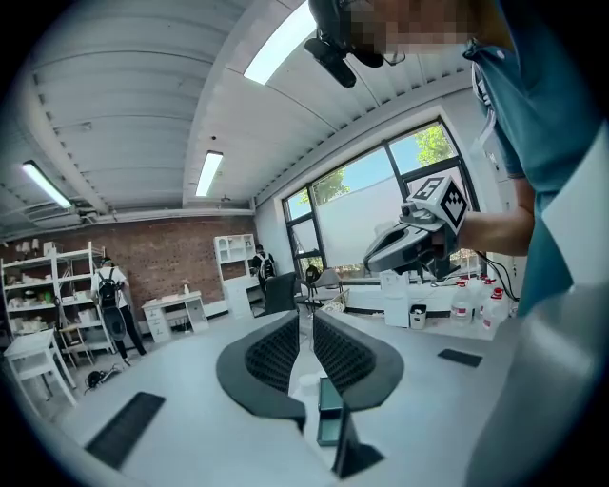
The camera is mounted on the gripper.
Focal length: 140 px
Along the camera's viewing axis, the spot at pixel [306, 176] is 303 cm out.
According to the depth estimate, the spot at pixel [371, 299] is 226 cm from the camera.
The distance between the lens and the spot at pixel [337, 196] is 299 cm.
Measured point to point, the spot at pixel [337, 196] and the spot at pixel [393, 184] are 117 cm apart.
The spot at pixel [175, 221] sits 302 cm from the camera.
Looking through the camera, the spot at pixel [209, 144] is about 174 cm away.
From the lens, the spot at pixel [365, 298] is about 233 cm away.
